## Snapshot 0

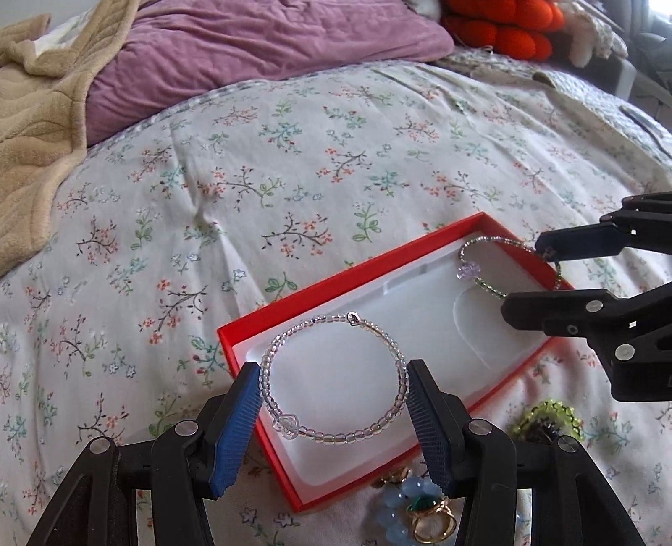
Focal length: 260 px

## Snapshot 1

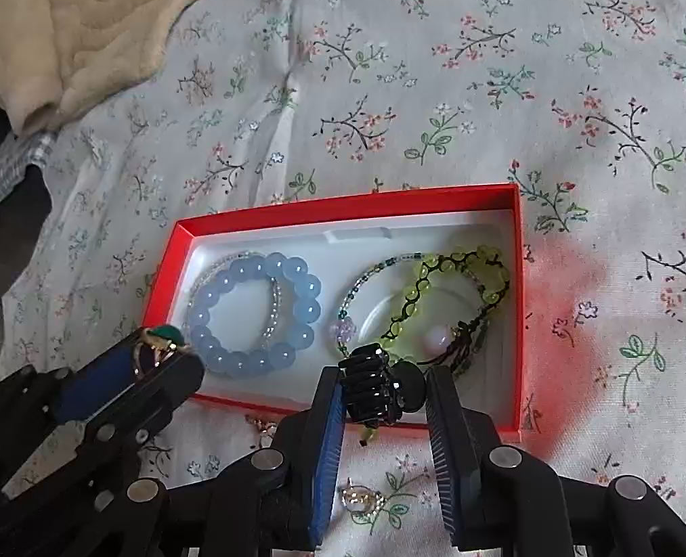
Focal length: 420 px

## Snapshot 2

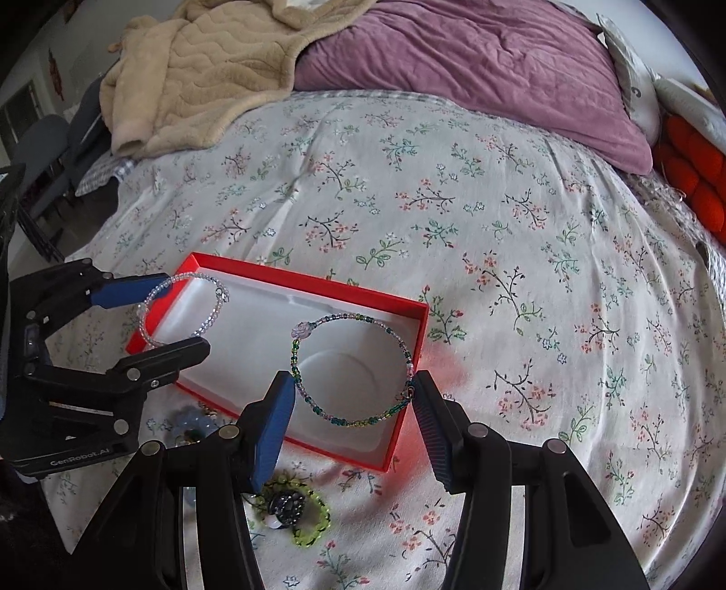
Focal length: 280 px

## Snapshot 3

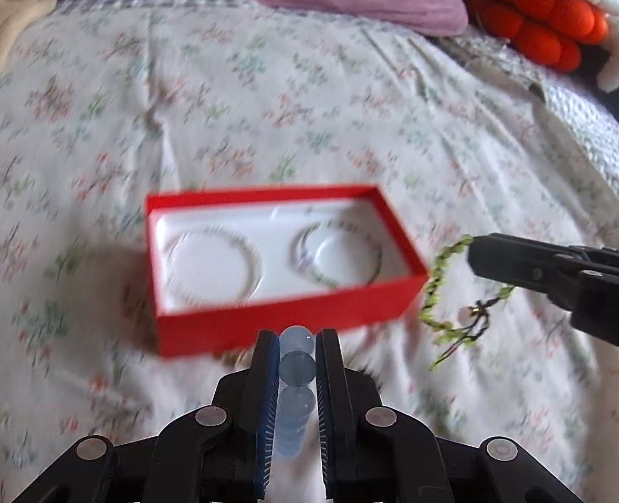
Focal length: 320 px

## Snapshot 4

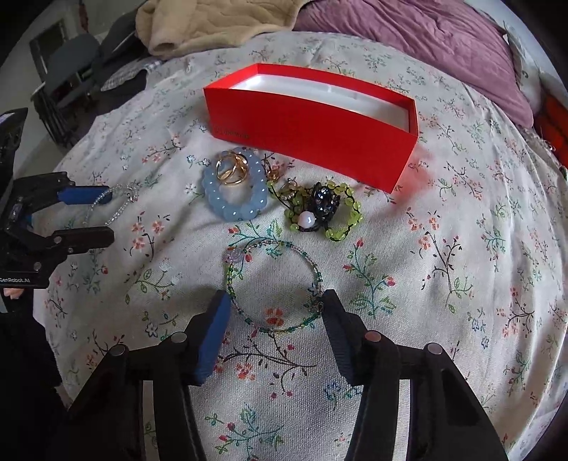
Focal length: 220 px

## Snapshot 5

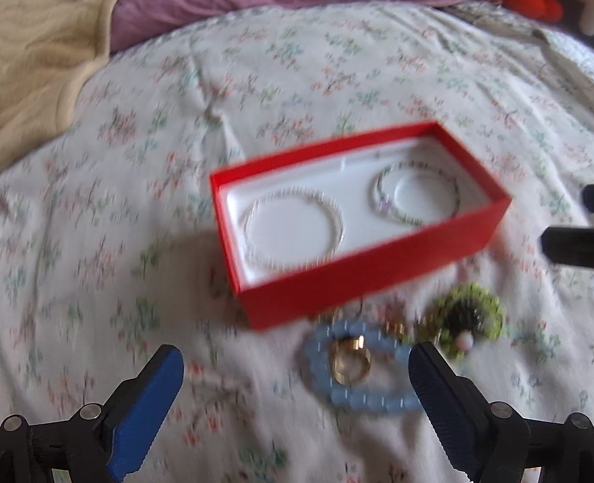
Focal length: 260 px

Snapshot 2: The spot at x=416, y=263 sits 229 mm from the camera.
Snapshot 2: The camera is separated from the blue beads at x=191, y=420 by 171 mm.
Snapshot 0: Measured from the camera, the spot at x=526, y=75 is 409 mm away.
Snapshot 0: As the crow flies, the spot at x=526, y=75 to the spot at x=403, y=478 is 661 mm.
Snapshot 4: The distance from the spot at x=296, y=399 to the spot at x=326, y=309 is 52 mm.
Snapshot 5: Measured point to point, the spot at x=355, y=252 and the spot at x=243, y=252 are 66 mm apart.
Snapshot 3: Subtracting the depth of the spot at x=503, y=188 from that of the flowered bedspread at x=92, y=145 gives -124 mm.
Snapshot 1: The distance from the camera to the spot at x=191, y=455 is 219 mm.
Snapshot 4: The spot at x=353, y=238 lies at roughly 141 mm from the camera.
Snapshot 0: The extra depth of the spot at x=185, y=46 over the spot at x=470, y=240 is 190 mm.
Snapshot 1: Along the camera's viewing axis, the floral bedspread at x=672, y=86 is 171 mm out.
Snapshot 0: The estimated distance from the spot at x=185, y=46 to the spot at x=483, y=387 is 628 mm.
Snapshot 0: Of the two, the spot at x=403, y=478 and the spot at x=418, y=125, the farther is the spot at x=418, y=125.
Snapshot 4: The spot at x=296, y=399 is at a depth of 91 mm.
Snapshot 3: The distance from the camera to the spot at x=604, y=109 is 718 mm.
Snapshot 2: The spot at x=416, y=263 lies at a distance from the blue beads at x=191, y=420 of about 221 mm.
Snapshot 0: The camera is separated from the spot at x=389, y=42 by 494 mm.
